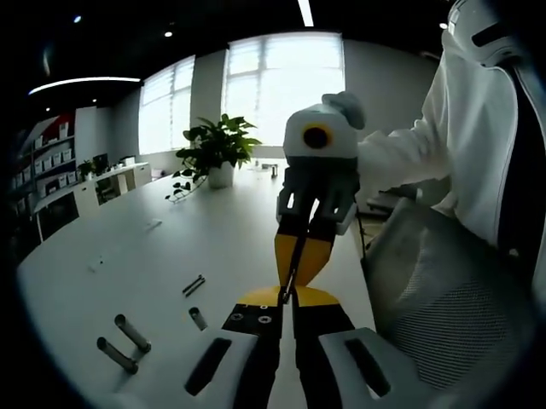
additional distance the surface at x=181, y=72 beyond the surface at x=396, y=124:
0.3 metres.
farthest of the surface at x=311, y=77 and the surface at x=406, y=289:
The surface at x=311, y=77.
spatial distance the surface at x=313, y=94 to the surface at x=181, y=72:
2.6 metres.
depth to the surface at x=165, y=148:
2.9 metres.
